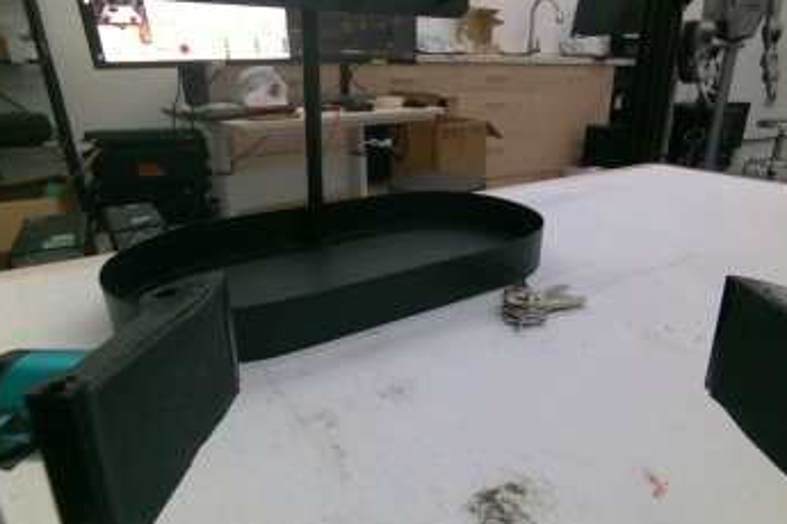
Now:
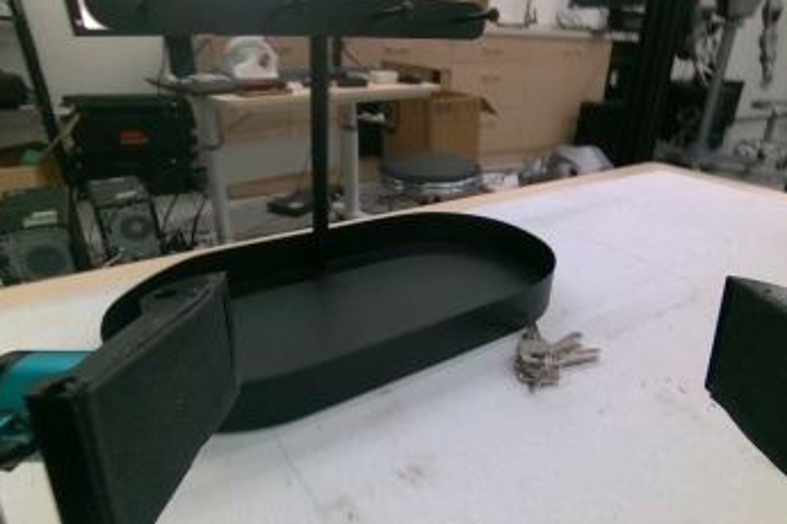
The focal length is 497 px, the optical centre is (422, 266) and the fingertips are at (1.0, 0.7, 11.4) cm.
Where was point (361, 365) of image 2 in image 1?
[347, 304]
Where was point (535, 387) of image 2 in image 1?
[521, 326]
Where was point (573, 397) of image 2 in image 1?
[558, 334]
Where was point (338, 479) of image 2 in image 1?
[321, 397]
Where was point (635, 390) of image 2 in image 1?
[620, 329]
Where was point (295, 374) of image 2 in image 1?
[281, 306]
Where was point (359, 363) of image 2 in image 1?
[345, 301]
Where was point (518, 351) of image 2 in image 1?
[504, 297]
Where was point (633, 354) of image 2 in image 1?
[620, 301]
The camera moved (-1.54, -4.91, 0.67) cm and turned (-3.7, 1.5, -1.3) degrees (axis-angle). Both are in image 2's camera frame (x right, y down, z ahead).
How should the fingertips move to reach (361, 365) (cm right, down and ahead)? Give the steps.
In image 1: (347, 304)
Lens distortion: small
Without the rotation = (347, 304) rotated by (3.7, -1.5, 1.3) degrees = (333, 270)
Parallax in y = 270 − 365 = -95 px
Pixels from centre = 270 − 266 = 4 px
Depth = (focal length × move down − pixels from centre × move ahead) ÷ parallax = (497 × (-4.91) − 4 × 0.67) ÷ (-95) = (-2440.27 − 2.68) ÷ (-95) = -2442.95 ÷ (-95) = 25.7 cm
Right of the camera = (x − centre x) × depth ÷ focal length = (361 − 422) × 25.7 ÷ 497 = -3.2 cm
Down from the camera = (y − centre y) × depth ÷ focal length = (365 − 266) × 25.7 ÷ 497 = 5.1 cm
Offset = (right, down, depth) − fingertips = (-3.2, 5.1, 25.7) − (1.0, 0.7, 11.4) = (-4.2, 4.4, 14.3) cm
Between the fingers? no
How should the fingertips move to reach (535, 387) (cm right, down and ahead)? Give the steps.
In image 1: (521, 326)
Lens distortion: small
Without the rotation = (521, 326) rotated by (3.7, -1.5, 1.3) degrees = (506, 295)
Parallax in y = 295 − 387 = -92 px
Pixels from centre = 295 − 266 = 29 px
Depth = (focal length × move down − pixels from centre × move ahead) ÷ parallax = (497 × (-4.91) − 29 × 0.67) ÷ (-92) = (-2440.27 − 19.43) ÷ (-92) = -2459.7 ÷ (-92) = 26.7 cm
Right of the camera = (x − centre x) × depth ÷ focal length = (535 − 422) × 26.7 ÷ 497 = 6.1 cm
Down from the camera = (y − centre y) × depth ÷ focal length = (387 − 266) × 26.7 ÷ 497 = 6.5 cm
Offset = (right, down, depth) − fingertips = (6.1, 6.5, 26.7) − (1.0, 0.7, 11.4) = (5.1, 5.8, 15.3) cm
Between the fingers? no
